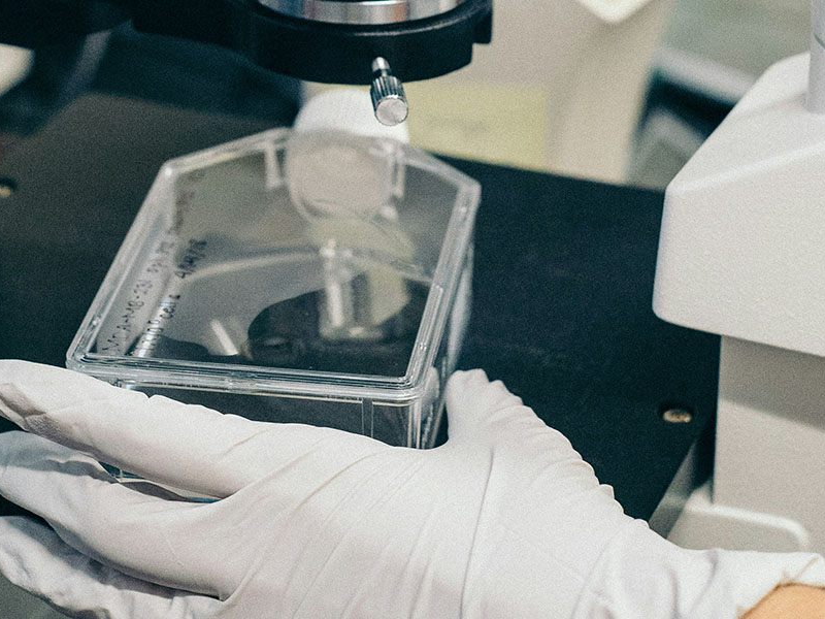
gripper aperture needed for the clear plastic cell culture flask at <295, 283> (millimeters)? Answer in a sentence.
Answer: The clear plastic cell culture flask at <295, 283> is roughly 76 millimeters across.
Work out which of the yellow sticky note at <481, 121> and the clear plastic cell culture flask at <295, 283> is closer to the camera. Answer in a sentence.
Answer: Of the yellow sticky note at <481, 121> and the clear plastic cell culture flask at <295, 283>, the lower depth value goes to the clear plastic cell culture flask.
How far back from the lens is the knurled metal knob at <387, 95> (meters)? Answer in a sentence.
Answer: The knurled metal knob at <387, 95> lies at roughly 0.421 meters from the camera.
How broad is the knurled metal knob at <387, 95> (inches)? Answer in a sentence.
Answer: Side to side, the width of the knurled metal knob at <387, 95> is about 0.3 inches.
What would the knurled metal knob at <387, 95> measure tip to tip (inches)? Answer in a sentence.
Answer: The true length of the knurled metal knob at <387, 95>, not its pixel size, is 0.6 inches.
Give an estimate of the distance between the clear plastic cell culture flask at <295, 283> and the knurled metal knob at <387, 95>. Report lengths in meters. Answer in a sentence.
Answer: The 3D distance between the clear plastic cell culture flask at <295, 283> and the knurled metal knob at <387, 95> comes to 0.075 meters.
